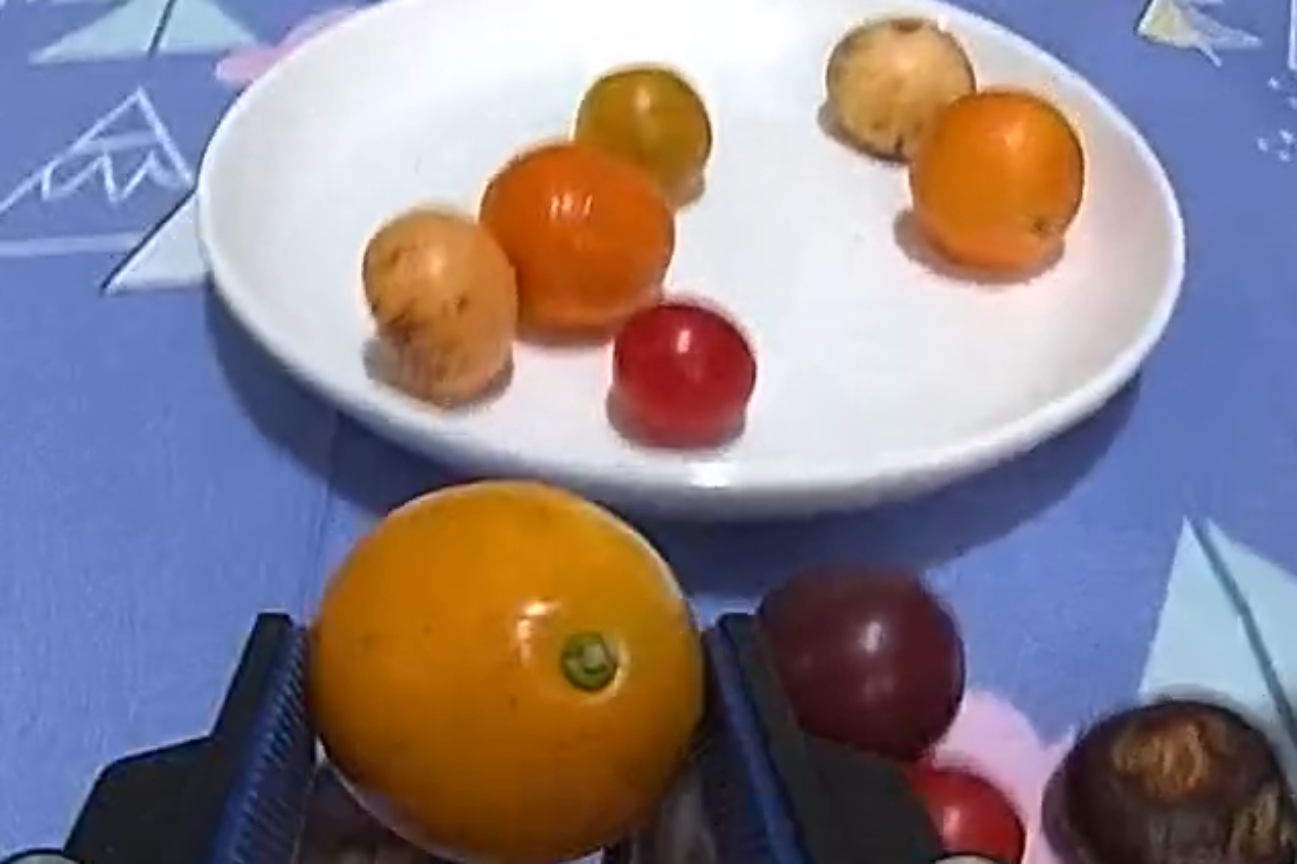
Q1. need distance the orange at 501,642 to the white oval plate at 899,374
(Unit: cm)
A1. 21.3 cm

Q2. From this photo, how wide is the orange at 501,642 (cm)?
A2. 3.6 cm

